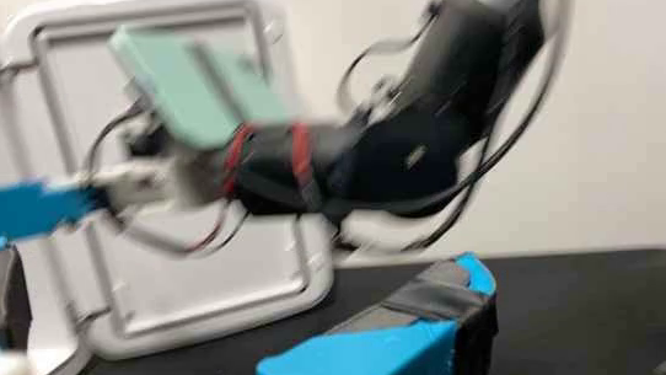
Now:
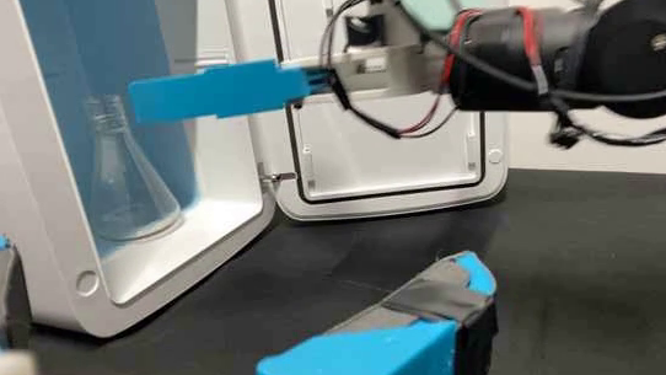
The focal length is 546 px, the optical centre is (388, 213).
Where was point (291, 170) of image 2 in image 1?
[105, 306]
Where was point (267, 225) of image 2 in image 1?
[86, 365]
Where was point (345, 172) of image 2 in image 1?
[166, 301]
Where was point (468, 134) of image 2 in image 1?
[287, 246]
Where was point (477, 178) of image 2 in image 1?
[302, 285]
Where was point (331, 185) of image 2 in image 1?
[151, 315]
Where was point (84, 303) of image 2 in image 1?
out of view
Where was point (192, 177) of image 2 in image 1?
out of view
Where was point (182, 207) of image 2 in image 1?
out of view
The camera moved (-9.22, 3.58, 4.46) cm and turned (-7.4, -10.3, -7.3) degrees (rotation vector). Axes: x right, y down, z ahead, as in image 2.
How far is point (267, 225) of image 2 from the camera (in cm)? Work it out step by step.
Match in image 1: (86, 365)
Lens distortion: too large to triangulate
Estimated depth ≈ 64.6 cm
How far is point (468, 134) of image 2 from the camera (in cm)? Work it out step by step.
Match in image 1: (287, 246)
Lens distortion: small
Without the rotation = (287, 246) rotated by (7.4, 10.3, 7.3) degrees = (387, 169)
Parallax in x = 387 − 468 = -81 px
Pixels from centre = 387 − 388 = -1 px
Depth = (focal length × move right − pixels from centre × move ahead) ÷ parallax = (546 × (-9.22) − (-1) × 4.46) ÷ (-81) = (-5034.12 − (-4.46)) ÷ (-81) = -5029.66 ÷ (-81) = 62.1 cm
